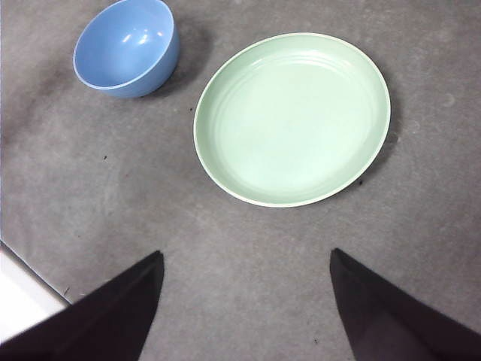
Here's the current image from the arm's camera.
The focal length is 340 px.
What's the actual width across the plate?
About 19.8 cm.
Of the two, the bowl and the white strip, which one is farther back?
The bowl.
How far do you reckon the bowl at pixel (126, 47) is from the white strip at pixel (19, 301)?
About 34.0 cm.
